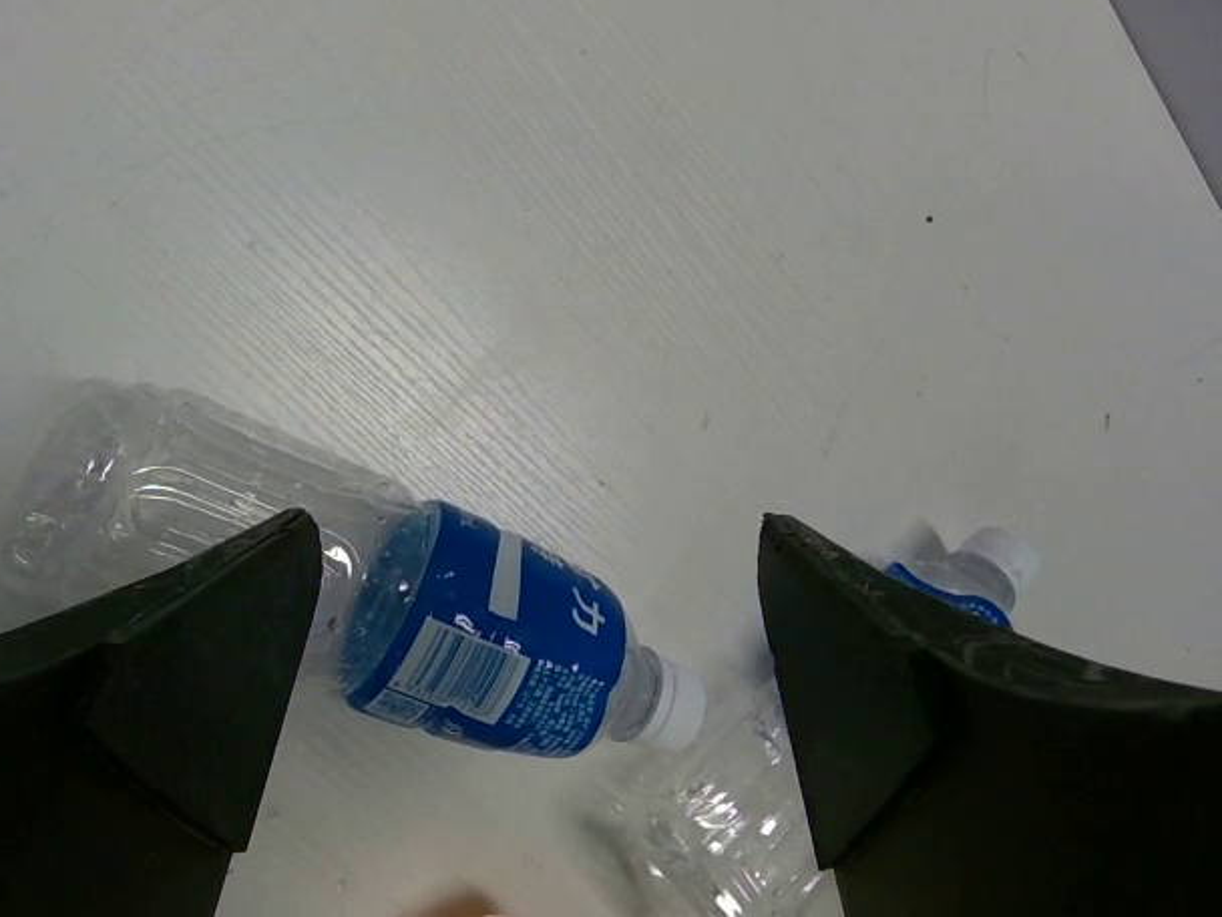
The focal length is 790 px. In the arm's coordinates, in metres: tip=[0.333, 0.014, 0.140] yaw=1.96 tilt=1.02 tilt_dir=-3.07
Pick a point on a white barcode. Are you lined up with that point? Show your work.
White barcode: at (455, 670)
Spot straight below the gripper: (413, 516)
Gap right in the picture ~ 0.007 m
Gap up in the picture ~ -0.040 m
Picture right, in the arm's axes = (cos(yaw), sin(yaw)) = (cos(1.96), sin(1.96)) = (-0.379, 0.925)
Picture up, in the arm's axes = (-sin(yaw), cos(yaw)) = (-0.925, -0.379)
Move = gap right * picture right + gap up * picture up = 0.007 * (-0.379, 0.925) + (-0.040) * (-0.925, -0.379) = (0.034, 0.022) m
Target = tip + move = (0.333, 0.014) + (0.034, 0.022) = (0.367, 0.036) m
Length of the move = sqrt(0.034**2 + 0.022**2) = 0.040 m
Lined up (within 0.02 m)? 0.040 >= 0.02, so no
